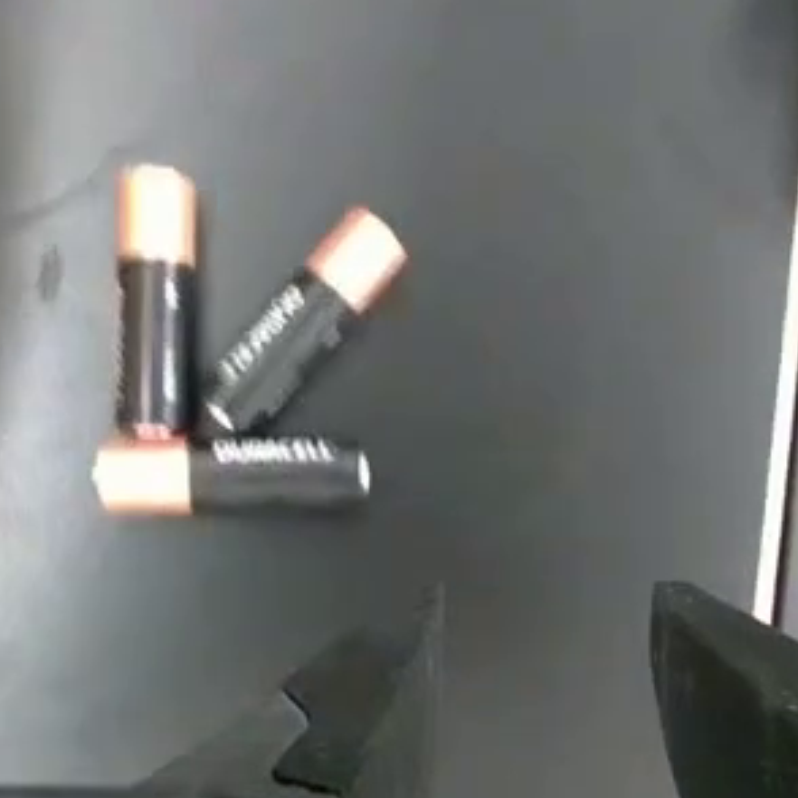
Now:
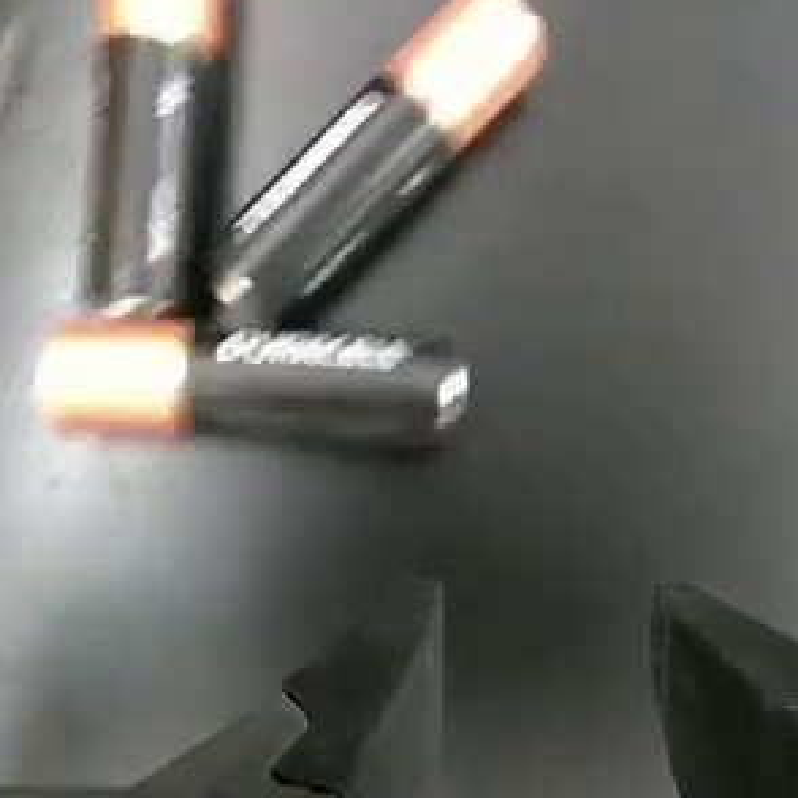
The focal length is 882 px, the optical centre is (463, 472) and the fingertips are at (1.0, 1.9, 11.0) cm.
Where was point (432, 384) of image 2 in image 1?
[351, 470]
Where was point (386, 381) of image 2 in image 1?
[321, 466]
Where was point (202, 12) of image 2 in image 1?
[186, 243]
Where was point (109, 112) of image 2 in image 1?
[125, 305]
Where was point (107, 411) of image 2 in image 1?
[139, 495]
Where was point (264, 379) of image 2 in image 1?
[242, 470]
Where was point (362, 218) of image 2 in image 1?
[299, 363]
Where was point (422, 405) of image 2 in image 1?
[347, 479]
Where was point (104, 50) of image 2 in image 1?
[119, 264]
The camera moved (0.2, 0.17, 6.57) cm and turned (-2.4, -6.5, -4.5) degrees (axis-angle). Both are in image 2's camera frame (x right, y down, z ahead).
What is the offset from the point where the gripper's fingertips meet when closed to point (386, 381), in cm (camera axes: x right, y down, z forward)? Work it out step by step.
Same point in image 1: (321, 466)
Lens distortion: small
Corrected for the turn = (321, 466) rotated by (2.4, 6.5, 4.5) degrees = (424, 422)
Parallax in y = 422 - 381 = 41 px
Pixels from centre = 422 - 472 = -50 px
Depth = (focal length × move down - pixels from centre × move ahead) / parallax = (882 × 0.17 - (-50) × 6.57) / 41 = (149.94 - (-328.5)) / 41 = 478.44 / 41 = 11.7 cm
Right of the camera = (x - centre x) × depth / focal length = (386 - 463) × 11.7 / 882 = -1.0 cm
Down from the camera = (y - centre y) × depth / focal length = (381 - 472) × 11.7 / 882 = -1.2 cm
Offset = (right, down, depth) - fingertips = (-1.0, -1.2, 11.7) - (1.0, 1.9, 11.0) = (-2.0, -3.1, 0.7) cm
If I closed now, would that point be between the fingertips? no
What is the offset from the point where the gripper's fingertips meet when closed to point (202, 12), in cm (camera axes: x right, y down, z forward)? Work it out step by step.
Same point in image 1: (186, 243)
Lens distortion: small
Corrected for the turn = (186, 243) rotated by (2.4, 6.5, 4.5) degrees = (310, 193)
Parallax in y = 193 - 12 = 181 px
Pixels from centre = 193 - 472 = -279 px
Depth = (focal length × move down - pixels from centre × move ahead) / parallax = (882 × 0.17 - (-279) × 6.57) / 181 = (149.94 - (-1833.03)) / 181 = 1982.97 / 181 = 11.0 cm
Right of the camera = (x - centre x) × depth / focal length = (202 - 463) × 11.0 / 882 = -3.3 cm
Down from the camera = (y - centre y) × depth / focal length = (12 - 472) × 11.0 / 882 = -5.7 cm
Offset = (right, down, depth) - fingertips = (-3.3, -5.7, 11.0) - (1.0, 1.9, 11.0) = (-4.3, -7.6, 0.0) cm
If I closed now, would that point be between the fingertips? no
